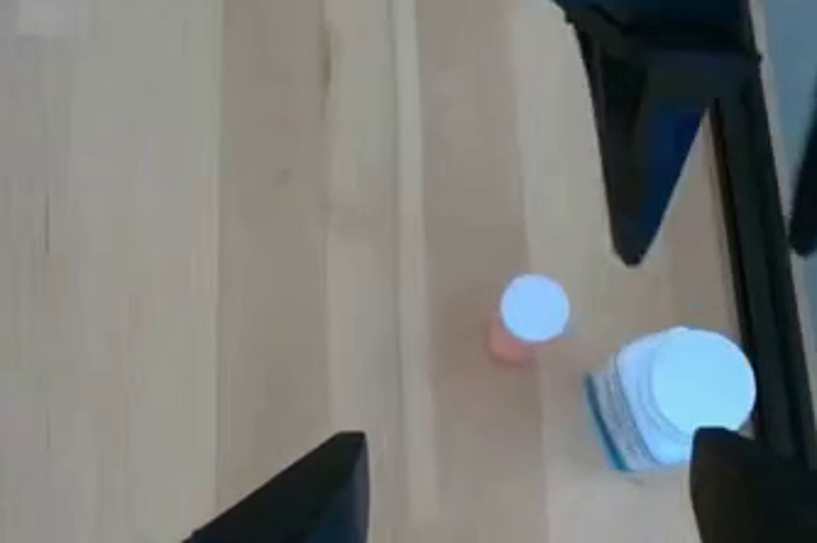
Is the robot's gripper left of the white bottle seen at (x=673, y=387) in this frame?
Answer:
Yes.
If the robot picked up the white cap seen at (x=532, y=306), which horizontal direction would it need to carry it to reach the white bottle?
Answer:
right
